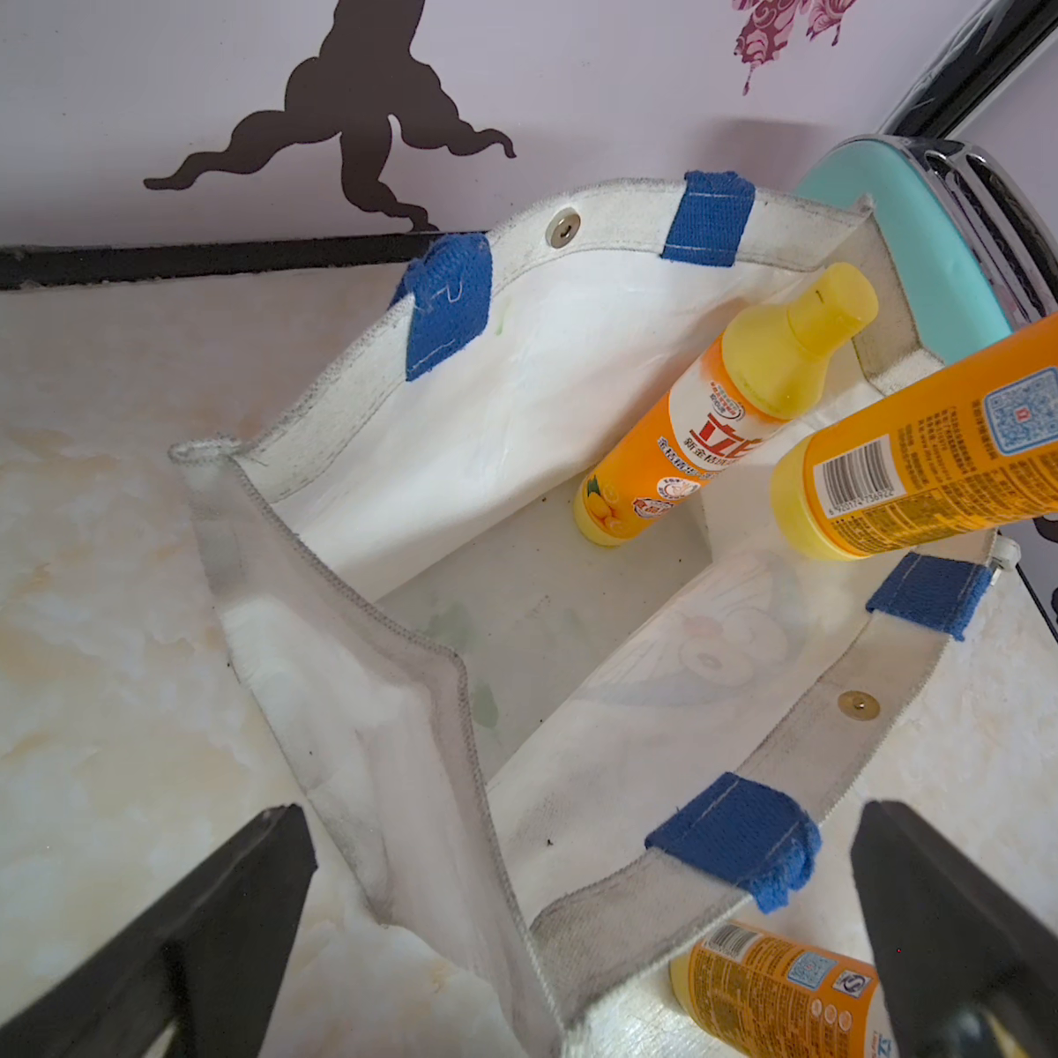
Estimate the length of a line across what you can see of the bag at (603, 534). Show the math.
Actual size ≈ 19.4 cm
Endpoints: (404, 278), (824, 818)
Size in the image = sqrt((824 - 404)^2 + (818 - 278)^2) = 684 px
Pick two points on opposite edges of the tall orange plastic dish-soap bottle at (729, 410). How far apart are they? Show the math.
Actual size ≈ 5.0 cm
Endpoints: (687, 370), (761, 440)
Size in the image = sqrt((761 - 687)^2 + (440 - 370)^2) = 102 px
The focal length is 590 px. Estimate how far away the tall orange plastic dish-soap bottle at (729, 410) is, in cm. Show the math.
Distance = focal length * actual size / size in the image = 590 * 5.0 / 102 = 28.9 cm
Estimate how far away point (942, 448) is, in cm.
20.4
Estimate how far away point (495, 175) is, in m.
0.494
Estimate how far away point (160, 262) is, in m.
0.397
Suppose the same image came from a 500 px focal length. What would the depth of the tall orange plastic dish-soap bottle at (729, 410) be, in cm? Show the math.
Distance = focal length * actual size / size in the image = 500 * 5.0 / 102 = 24.5 cm
